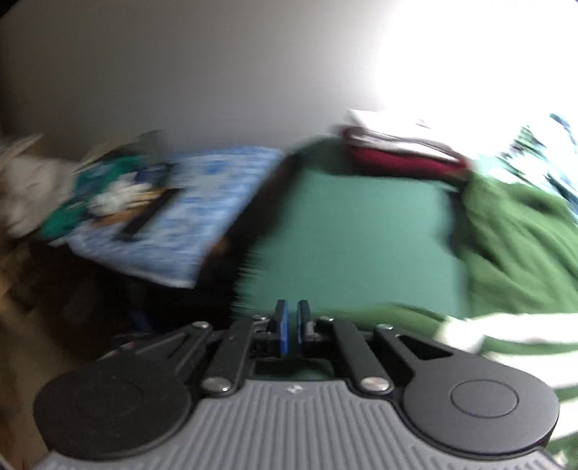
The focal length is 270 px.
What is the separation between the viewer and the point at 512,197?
410 millimetres

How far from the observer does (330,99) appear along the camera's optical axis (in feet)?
2.054

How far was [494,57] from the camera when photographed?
1.417ft

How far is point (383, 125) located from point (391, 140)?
42mm

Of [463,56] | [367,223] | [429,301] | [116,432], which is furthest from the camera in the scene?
[463,56]

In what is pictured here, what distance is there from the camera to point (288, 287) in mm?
320

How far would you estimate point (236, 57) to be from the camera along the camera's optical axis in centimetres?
57.5

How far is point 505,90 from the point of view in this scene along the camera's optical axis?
482mm

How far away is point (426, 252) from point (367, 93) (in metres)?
0.469

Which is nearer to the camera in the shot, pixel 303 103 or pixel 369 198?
pixel 369 198

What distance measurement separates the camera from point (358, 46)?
52.0 cm

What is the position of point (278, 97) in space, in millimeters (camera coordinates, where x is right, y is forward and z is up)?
(-50, 641, 380)

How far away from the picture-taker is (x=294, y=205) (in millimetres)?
450

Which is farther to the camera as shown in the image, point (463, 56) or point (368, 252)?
point (463, 56)

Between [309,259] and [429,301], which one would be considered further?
[309,259]

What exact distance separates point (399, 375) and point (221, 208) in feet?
1.480

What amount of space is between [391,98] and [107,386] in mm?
738

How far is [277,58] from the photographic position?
22.42 inches

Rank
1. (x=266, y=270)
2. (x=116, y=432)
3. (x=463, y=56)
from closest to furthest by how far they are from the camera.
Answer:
(x=116, y=432) < (x=266, y=270) < (x=463, y=56)

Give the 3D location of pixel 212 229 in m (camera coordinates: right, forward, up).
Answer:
(-0.141, 0.436, 0.021)

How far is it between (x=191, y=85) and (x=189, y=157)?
0.718ft

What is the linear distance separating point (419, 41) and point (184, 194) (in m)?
0.663

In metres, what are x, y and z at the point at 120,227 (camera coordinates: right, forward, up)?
(-0.351, 0.450, 0.027)
